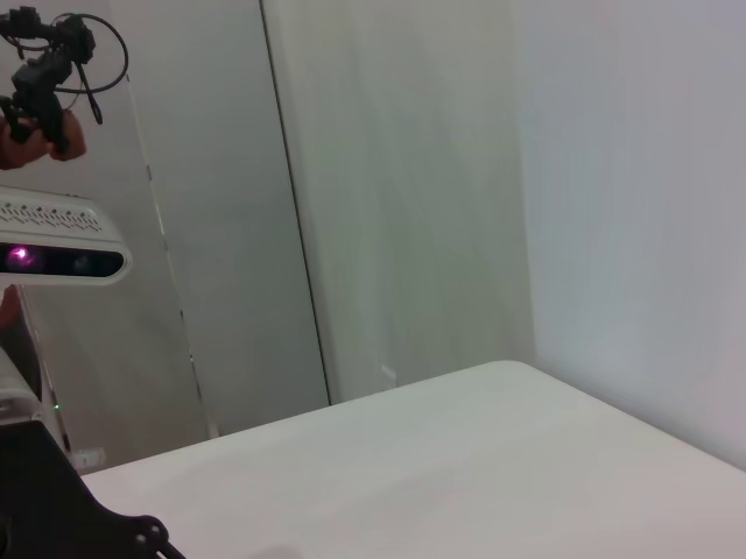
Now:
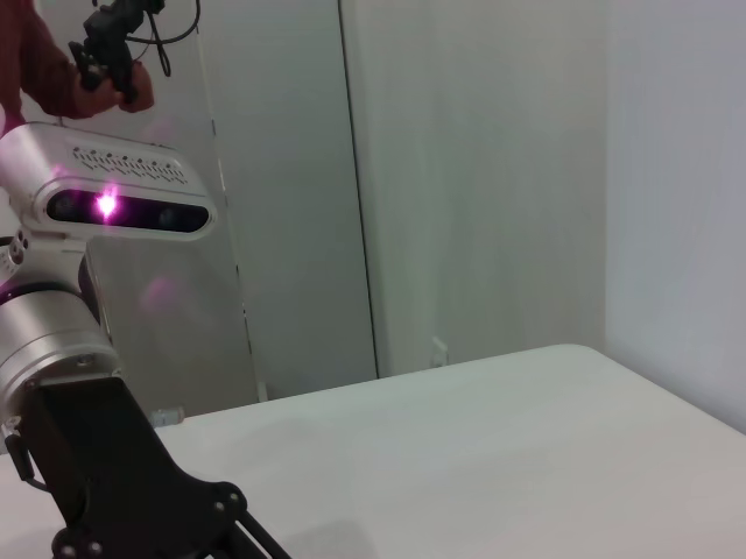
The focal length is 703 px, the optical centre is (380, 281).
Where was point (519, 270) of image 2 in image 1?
[456, 293]
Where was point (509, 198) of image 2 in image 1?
[442, 224]
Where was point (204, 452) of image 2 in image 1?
[141, 496]
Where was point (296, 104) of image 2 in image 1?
[231, 143]
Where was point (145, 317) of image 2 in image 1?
[87, 366]
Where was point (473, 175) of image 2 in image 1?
[407, 203]
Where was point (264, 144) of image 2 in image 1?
[201, 185]
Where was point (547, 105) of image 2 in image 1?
[468, 133]
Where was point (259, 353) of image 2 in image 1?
[208, 395]
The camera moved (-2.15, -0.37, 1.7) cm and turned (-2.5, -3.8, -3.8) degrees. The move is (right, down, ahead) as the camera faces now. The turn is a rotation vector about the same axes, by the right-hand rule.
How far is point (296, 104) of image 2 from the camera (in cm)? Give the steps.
In image 1: (231, 143)
Lens distortion: small
Corrected for the turn = (231, 143) rotated by (2.5, 3.8, 3.8) degrees = (288, 105)
Parallax in x = 288 - 296 = -8 px, too small to triangulate
Estimated depth: about 198.6 cm
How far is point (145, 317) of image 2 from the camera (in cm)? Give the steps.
In image 1: (87, 366)
Lens distortion: small
Corrected for the turn = (87, 366) rotated by (2.5, 3.8, 3.8) degrees = (137, 316)
Parallax in x = 137 - 145 = -8 px, too small to triangulate
Estimated depth: about 205.2 cm
